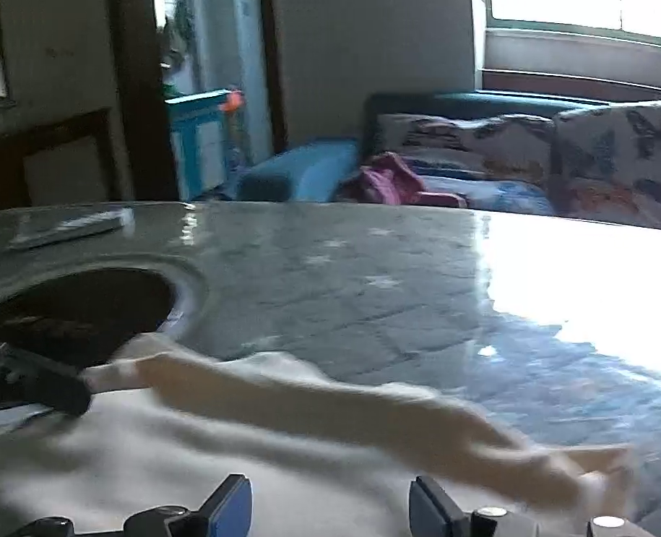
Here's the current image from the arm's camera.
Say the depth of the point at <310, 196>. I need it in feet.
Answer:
4.8 ft
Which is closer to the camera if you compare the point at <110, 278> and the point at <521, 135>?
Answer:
the point at <110, 278>
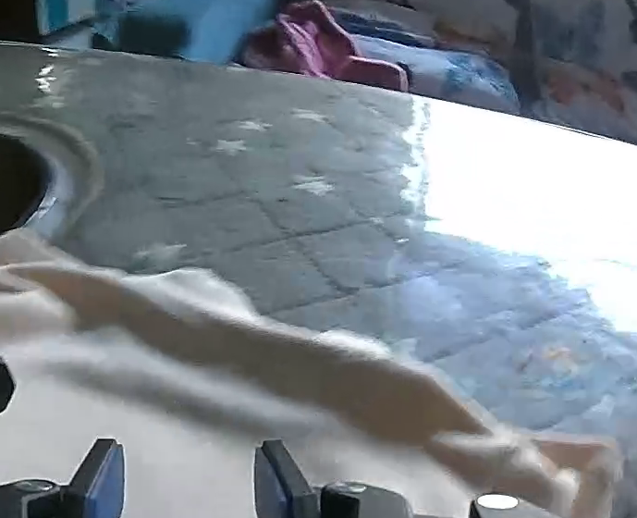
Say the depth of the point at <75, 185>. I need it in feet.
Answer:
1.3 ft
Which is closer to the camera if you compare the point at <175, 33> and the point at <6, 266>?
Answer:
the point at <6, 266>
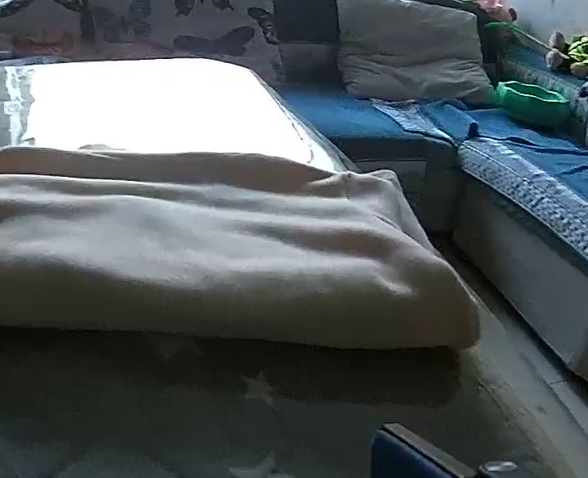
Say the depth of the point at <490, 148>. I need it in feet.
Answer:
5.2 ft
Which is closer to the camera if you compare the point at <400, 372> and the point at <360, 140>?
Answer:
the point at <400, 372>
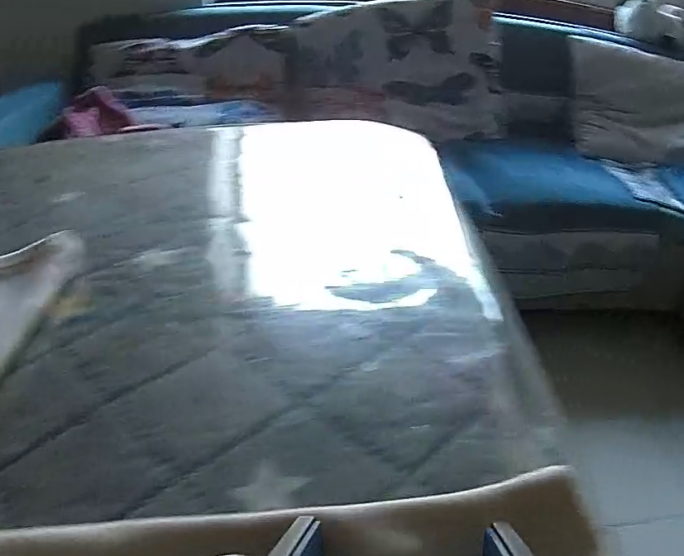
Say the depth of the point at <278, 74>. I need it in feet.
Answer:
5.7 ft
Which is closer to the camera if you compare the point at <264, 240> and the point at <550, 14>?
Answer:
the point at <264, 240>
